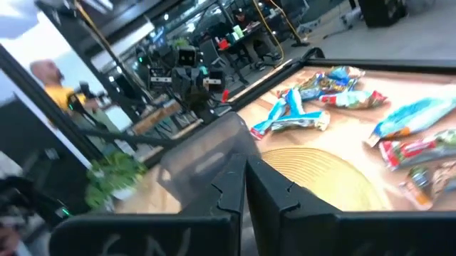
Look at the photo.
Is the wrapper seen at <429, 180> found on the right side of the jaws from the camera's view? Yes
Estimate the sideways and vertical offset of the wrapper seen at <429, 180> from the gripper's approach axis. Right: 18.2 centimetres, down: 6.9 centimetres
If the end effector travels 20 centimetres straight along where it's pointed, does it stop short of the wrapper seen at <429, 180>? No
